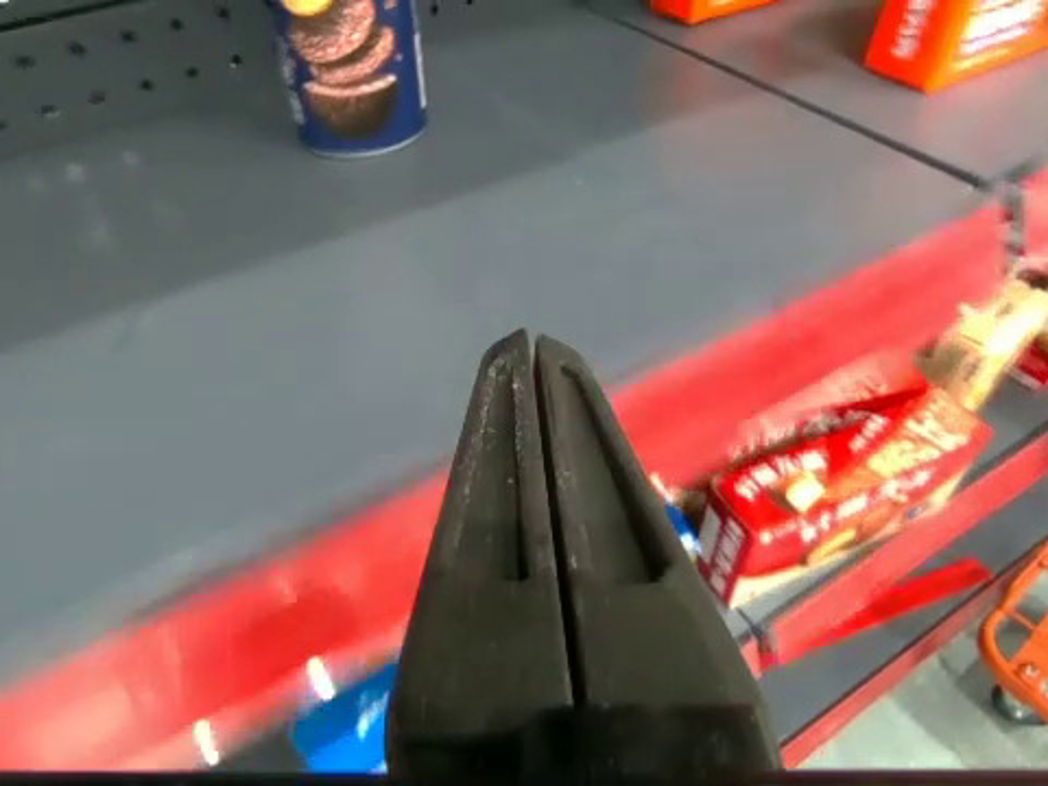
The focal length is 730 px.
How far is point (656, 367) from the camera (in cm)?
23.8
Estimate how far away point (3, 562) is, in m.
0.199
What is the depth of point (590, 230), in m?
0.293
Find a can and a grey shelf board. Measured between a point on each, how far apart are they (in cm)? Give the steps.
Can: pixel (348, 40), depth ≈ 30.0 cm
Grey shelf board: pixel (134, 335), depth ≈ 26.2 cm
Difference in the image plane ≈ 14.3 cm
Depth difference = 30.0 - 26.2 = 3.8 cm
Straight-line distance = √(difference in the image plane² + depth difference²) = √(14.3² + 3.8²) = 14.8 cm
